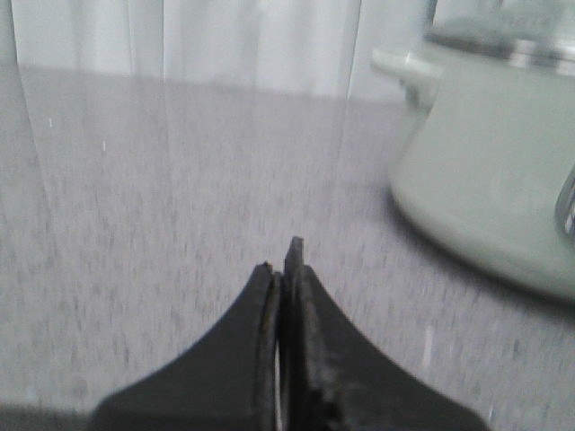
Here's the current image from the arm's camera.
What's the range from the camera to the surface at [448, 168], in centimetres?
28 centimetres
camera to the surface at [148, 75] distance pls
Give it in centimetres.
78 centimetres
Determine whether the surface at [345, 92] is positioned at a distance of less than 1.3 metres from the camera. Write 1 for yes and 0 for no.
1
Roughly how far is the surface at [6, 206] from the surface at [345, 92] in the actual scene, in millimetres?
570 millimetres
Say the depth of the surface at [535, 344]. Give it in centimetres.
24 centimetres
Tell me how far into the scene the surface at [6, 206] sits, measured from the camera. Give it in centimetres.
33 centimetres
